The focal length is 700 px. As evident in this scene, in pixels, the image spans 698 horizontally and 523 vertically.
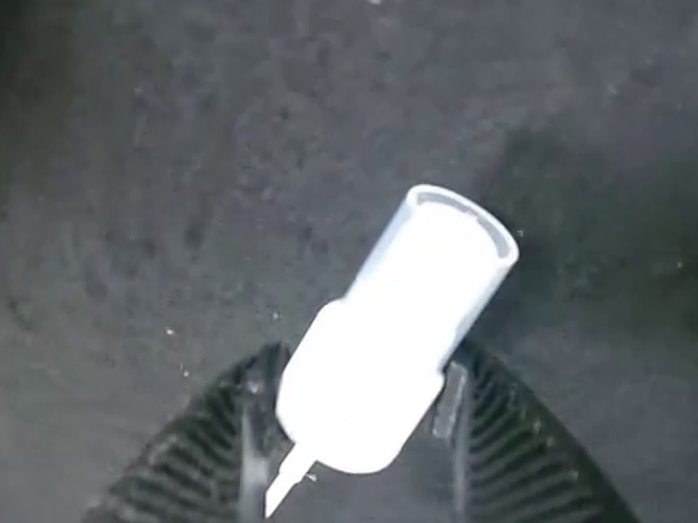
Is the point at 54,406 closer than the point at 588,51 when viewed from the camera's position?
No

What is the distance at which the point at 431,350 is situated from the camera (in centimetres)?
11.4

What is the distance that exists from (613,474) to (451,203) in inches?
2.84

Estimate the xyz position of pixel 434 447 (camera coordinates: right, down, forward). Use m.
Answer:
(0.018, 0.040, 0.147)

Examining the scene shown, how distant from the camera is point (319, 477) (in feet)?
0.526

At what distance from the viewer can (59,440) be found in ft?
0.561

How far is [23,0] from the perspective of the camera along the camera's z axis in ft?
0.371

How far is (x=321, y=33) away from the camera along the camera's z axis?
105 mm

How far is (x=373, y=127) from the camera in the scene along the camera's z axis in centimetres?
11.1

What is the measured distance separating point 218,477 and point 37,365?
8.0 centimetres

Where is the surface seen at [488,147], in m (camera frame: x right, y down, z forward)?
(0.022, -0.018, 0.109)

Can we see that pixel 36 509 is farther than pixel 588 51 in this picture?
Yes

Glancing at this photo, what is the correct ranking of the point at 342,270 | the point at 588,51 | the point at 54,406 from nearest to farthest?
1. the point at 588,51
2. the point at 342,270
3. the point at 54,406

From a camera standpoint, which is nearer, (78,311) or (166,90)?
(166,90)

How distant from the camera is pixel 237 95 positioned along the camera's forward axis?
11.4 cm

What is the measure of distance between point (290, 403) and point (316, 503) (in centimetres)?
5.7

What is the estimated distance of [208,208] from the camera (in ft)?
0.416

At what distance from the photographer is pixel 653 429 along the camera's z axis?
13.2 centimetres

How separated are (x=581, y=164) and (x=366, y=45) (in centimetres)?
3.8

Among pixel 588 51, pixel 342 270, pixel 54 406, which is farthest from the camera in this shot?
pixel 54 406

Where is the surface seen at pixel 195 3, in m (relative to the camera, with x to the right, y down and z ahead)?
(-0.023, -0.038, 0.107)

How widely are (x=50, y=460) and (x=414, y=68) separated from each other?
0.133 m

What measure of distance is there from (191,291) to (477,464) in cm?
6.7
